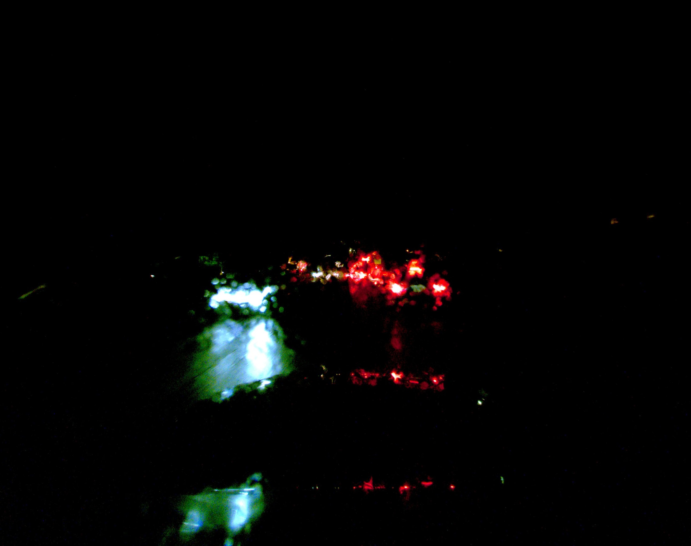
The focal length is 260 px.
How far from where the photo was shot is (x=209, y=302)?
1361cm

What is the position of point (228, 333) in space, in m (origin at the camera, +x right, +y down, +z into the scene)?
(-3.16, 1.58, 6.72)

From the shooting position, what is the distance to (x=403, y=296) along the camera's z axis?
9.26 m

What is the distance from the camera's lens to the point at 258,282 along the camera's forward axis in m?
12.9

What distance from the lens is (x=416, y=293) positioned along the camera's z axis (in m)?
9.27

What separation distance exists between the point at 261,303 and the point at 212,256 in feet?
151

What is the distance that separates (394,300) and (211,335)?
5.87 meters

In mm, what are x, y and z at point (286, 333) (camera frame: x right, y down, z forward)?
(-1674, 1613, 6824)

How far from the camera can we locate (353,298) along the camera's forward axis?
14594 millimetres

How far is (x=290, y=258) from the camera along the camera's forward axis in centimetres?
5896

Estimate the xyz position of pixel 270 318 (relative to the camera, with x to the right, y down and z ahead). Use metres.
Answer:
(-2.69, 1.55, 8.74)

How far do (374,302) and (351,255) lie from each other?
51.9 m

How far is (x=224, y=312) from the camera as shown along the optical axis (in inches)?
402

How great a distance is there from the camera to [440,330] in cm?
669

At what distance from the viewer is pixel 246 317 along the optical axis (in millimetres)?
10383

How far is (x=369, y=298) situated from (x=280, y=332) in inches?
327

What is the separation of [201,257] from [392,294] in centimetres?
4979
